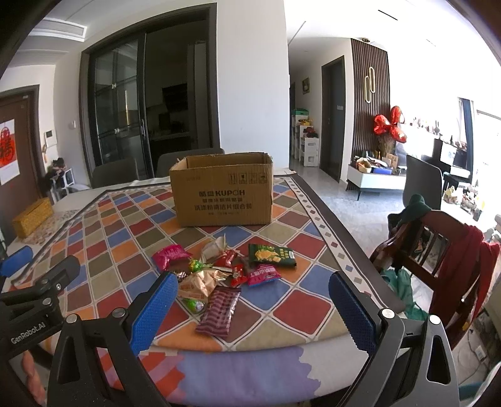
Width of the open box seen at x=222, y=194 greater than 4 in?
yes

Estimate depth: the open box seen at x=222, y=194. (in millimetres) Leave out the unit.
419

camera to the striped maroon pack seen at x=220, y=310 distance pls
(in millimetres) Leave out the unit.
248

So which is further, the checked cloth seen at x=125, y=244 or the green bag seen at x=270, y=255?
checked cloth

